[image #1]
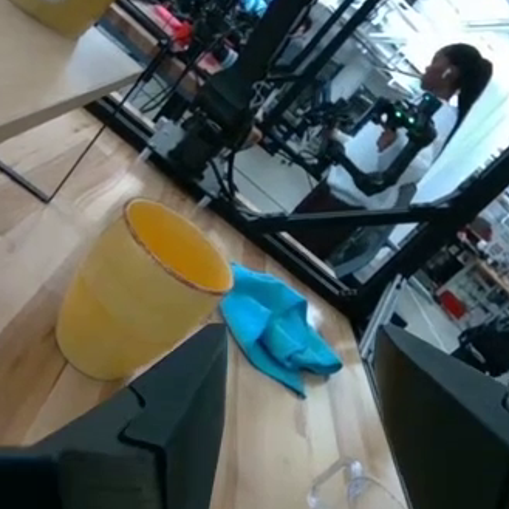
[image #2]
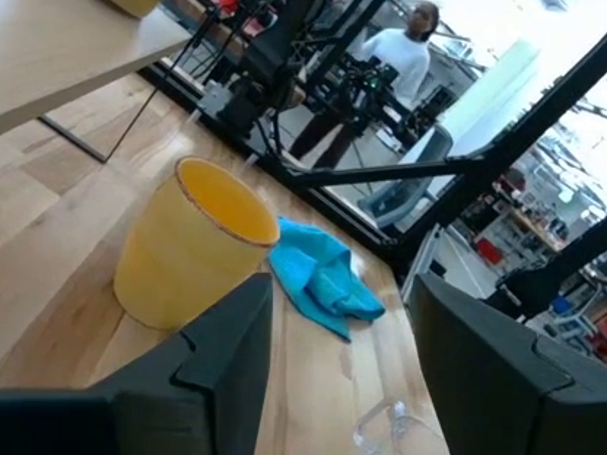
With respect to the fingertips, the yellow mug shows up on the left side of the frame.
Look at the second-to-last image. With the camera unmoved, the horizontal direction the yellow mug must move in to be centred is right.
